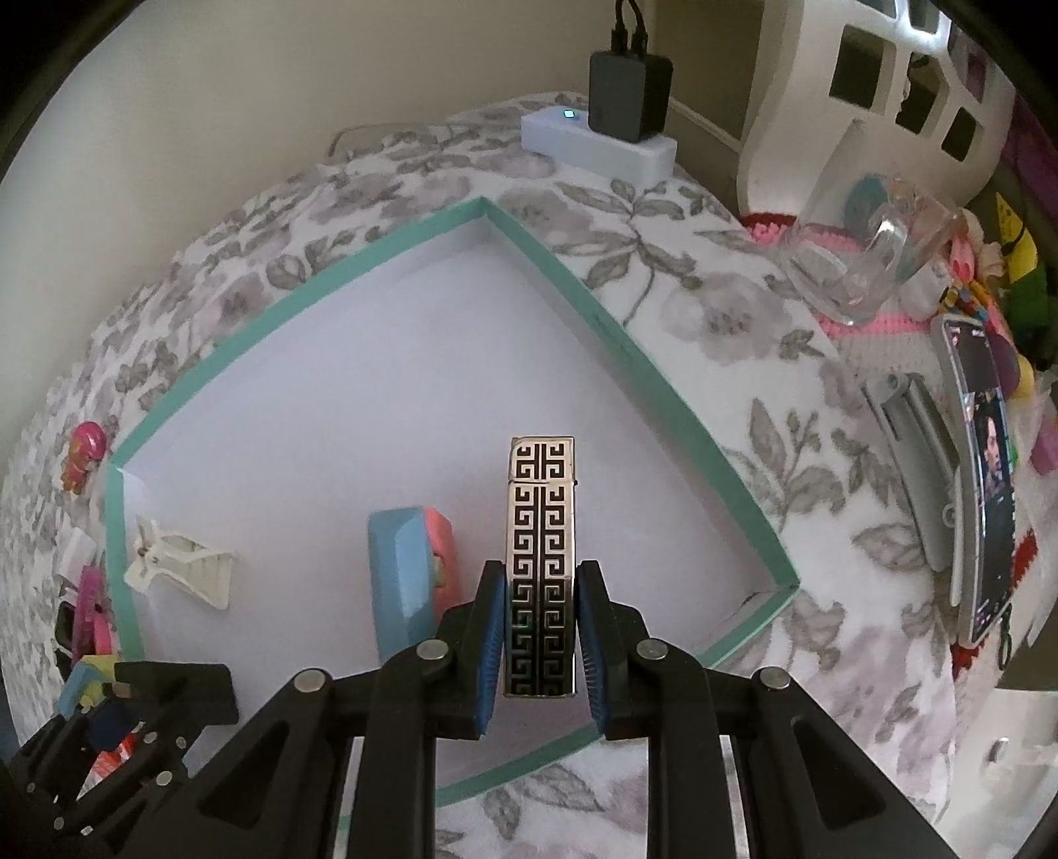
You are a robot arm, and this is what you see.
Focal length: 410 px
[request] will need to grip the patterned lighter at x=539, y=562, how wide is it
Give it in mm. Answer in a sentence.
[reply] The real width of the patterned lighter at x=539, y=562 is roughly 19 mm.
